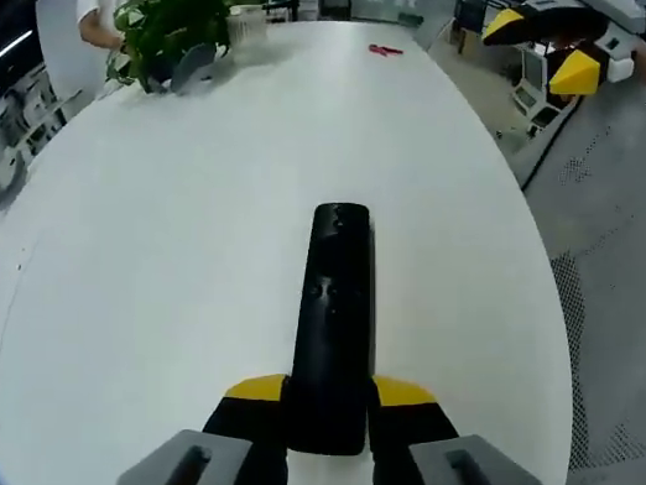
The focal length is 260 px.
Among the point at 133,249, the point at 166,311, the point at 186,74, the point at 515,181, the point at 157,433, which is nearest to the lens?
the point at 157,433

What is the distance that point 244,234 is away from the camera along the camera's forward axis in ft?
0.607

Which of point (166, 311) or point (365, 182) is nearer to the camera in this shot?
point (166, 311)

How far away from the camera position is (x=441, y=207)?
198mm

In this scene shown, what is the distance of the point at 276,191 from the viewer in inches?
8.29

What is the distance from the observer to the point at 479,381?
0.119 m

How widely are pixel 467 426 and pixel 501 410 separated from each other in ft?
0.085

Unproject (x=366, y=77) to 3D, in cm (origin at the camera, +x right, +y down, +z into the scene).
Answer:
(7.2, -28.3, 38.0)

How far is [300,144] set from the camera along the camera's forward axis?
25.1 cm

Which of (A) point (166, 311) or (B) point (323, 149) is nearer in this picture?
(A) point (166, 311)

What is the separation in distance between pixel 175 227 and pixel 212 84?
1.182 feet

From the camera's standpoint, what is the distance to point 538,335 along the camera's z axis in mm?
129

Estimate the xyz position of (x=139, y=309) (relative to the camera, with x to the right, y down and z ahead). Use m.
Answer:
(-0.131, 0.047, 0.149)

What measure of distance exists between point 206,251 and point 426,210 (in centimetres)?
17.0

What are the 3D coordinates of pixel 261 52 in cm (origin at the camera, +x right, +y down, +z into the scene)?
(-13.7, -41.1, 44.8)

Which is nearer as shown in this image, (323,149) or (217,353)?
(217,353)

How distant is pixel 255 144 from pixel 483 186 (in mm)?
233

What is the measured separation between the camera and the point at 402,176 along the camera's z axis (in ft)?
0.722

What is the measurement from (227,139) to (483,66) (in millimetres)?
4679

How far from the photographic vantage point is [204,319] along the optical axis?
14.7 centimetres

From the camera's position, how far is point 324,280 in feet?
0.470

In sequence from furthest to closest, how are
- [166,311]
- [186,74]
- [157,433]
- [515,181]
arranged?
[186,74] > [515,181] > [166,311] > [157,433]

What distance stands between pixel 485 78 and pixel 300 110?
3.974m
